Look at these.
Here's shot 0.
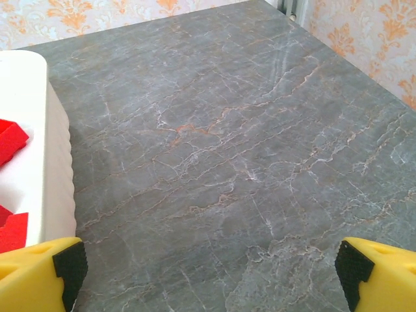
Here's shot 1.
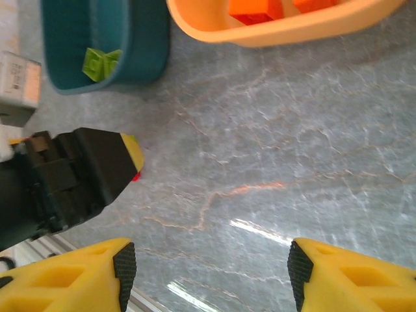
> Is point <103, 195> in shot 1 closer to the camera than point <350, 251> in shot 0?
nope
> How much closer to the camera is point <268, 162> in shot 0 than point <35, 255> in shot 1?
34.0 centimeters
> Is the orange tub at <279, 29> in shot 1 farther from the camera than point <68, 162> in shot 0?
nope
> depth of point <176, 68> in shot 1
about 27.0 centimeters
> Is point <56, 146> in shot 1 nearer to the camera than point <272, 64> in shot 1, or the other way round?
point <56, 146> in shot 1
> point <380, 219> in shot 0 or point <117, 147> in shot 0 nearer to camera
point <380, 219> in shot 0
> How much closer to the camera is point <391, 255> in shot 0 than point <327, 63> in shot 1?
11.1 centimeters
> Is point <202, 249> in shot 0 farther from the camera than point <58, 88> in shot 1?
nope
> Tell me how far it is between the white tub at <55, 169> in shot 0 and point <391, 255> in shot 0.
about 17.2 centimeters
